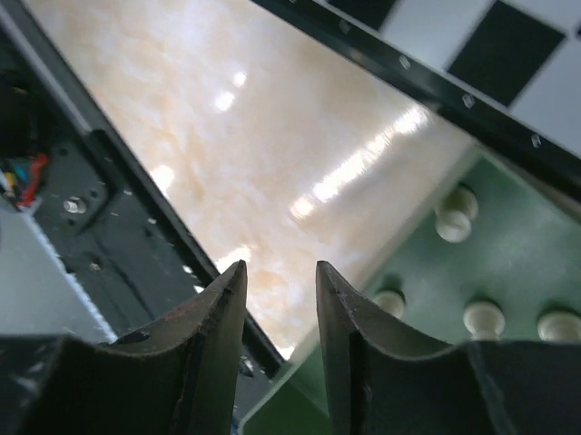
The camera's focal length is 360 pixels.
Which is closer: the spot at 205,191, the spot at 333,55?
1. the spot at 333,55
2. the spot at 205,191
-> 1
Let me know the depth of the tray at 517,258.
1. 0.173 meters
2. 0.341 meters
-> 1
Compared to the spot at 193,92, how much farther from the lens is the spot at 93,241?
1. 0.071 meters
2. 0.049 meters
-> 1
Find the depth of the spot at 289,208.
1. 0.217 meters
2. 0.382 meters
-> 1
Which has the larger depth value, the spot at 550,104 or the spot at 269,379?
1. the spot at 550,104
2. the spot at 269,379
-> 2
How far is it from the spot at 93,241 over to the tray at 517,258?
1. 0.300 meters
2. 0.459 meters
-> 1
